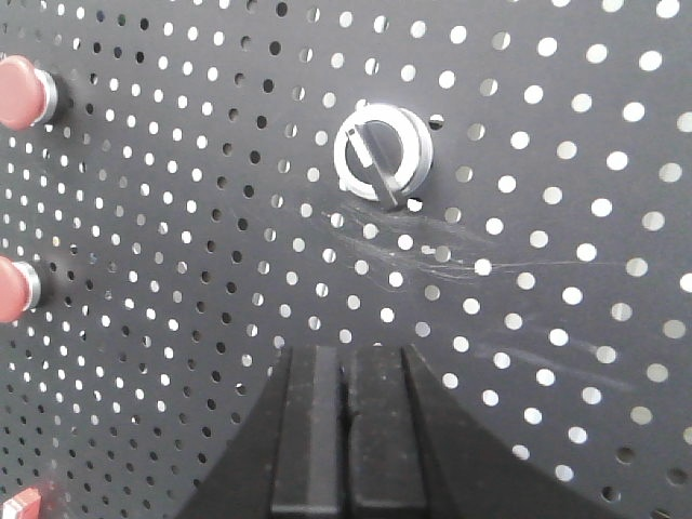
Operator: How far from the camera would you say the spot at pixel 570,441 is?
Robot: 20.4 centimetres.
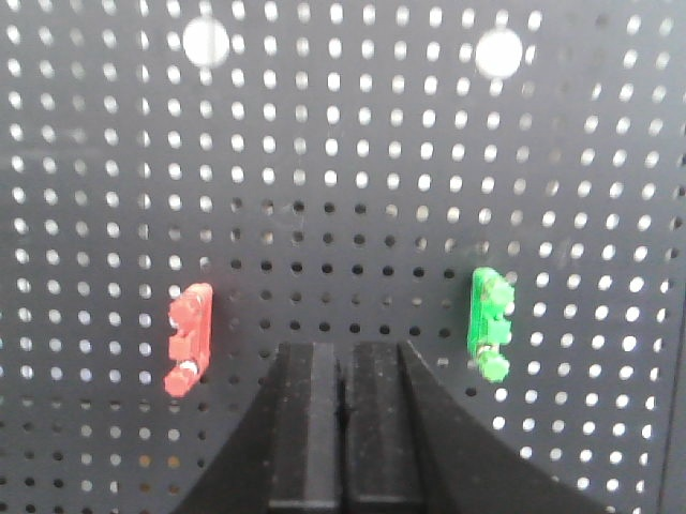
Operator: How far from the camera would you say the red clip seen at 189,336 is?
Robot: 25.6 centimetres.
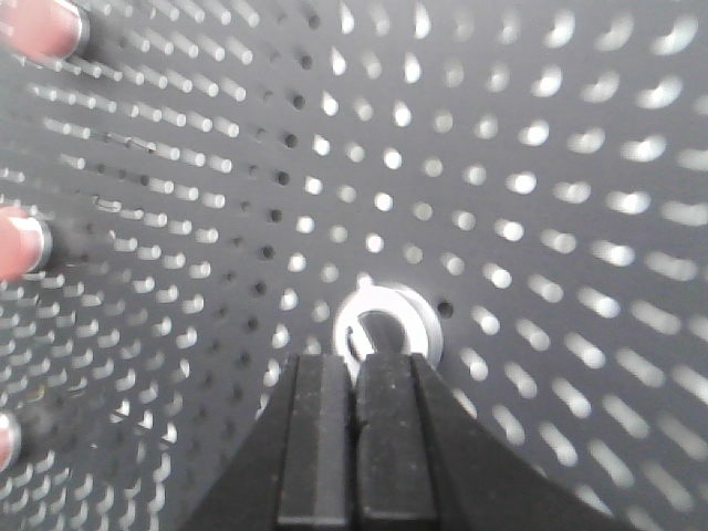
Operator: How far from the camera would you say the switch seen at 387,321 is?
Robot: 20.0 centimetres.
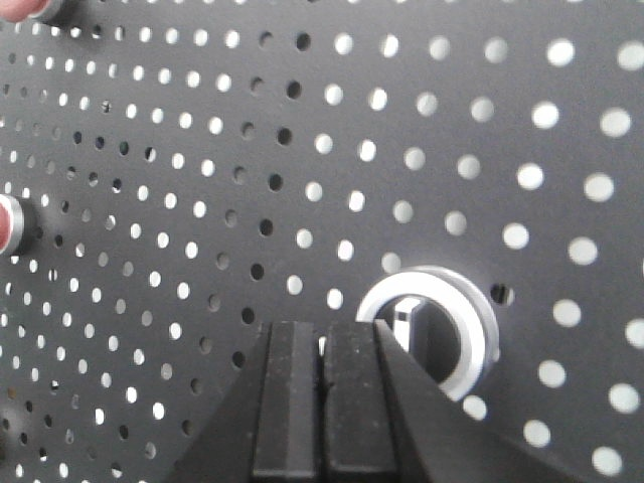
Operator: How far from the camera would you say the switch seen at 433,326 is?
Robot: 14.2 centimetres.
